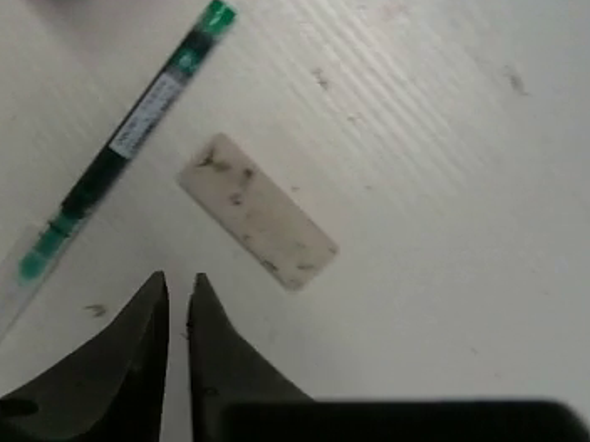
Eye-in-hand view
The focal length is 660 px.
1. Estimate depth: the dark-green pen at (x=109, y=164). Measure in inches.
About 8.2in
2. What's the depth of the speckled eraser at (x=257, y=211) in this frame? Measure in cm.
About 21.6cm
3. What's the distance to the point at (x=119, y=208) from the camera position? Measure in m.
About 0.219m
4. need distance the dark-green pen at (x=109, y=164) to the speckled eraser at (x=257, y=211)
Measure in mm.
About 51mm
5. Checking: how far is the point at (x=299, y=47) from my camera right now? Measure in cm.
About 21.5cm
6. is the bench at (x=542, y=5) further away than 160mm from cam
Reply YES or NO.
YES
